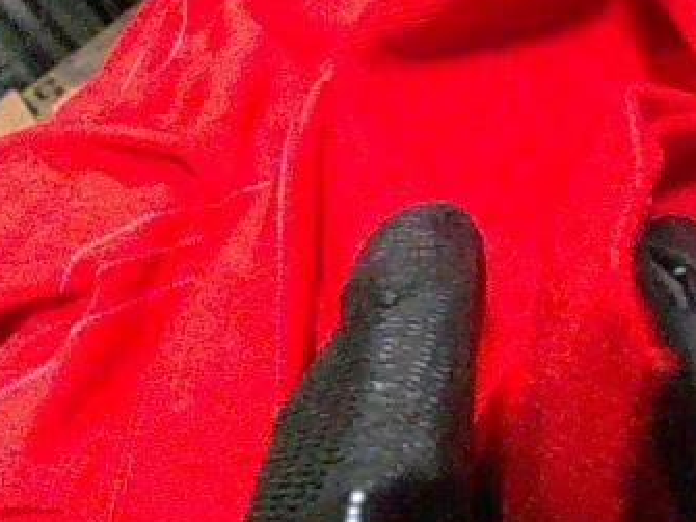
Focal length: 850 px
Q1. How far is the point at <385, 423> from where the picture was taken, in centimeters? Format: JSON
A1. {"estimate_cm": 6.2}

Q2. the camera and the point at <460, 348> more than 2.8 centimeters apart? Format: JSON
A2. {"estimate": true}

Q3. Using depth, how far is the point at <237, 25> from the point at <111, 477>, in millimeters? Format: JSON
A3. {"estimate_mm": 100}

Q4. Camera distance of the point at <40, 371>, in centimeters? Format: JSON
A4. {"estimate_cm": 14.6}

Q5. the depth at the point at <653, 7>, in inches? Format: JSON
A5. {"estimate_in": 4.4}

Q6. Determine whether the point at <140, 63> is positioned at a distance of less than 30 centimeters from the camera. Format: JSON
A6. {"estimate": true}

